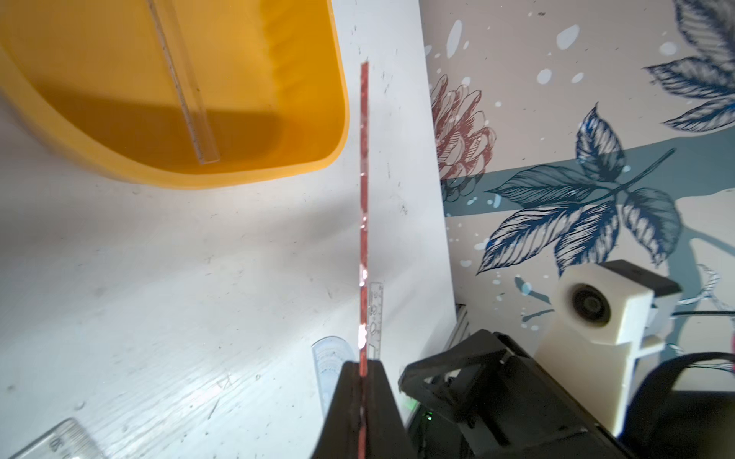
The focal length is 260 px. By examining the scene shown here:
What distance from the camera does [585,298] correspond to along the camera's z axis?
132mm

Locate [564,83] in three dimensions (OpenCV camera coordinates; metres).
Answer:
(0.371, -0.244, 0.475)

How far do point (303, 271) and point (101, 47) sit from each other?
180 mm

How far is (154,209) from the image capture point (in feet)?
0.483

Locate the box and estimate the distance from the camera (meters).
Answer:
(278,119), 0.214 meters

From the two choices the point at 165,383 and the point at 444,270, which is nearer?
the point at 165,383

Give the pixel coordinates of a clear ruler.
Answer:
(182, 87)

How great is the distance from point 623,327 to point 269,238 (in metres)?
0.217

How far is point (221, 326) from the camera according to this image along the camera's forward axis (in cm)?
17.3

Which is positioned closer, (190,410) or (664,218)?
(190,410)

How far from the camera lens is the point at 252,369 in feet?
0.621

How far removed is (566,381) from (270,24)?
304 millimetres

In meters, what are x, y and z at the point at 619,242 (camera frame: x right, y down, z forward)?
(0.477, 0.031, 0.479)

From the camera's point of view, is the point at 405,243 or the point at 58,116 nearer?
the point at 58,116

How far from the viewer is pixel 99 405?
12.5 cm

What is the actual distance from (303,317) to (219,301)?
0.255 feet

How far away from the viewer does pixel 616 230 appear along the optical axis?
18.76 inches

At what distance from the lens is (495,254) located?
605 mm

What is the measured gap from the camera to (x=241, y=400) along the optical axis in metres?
0.181
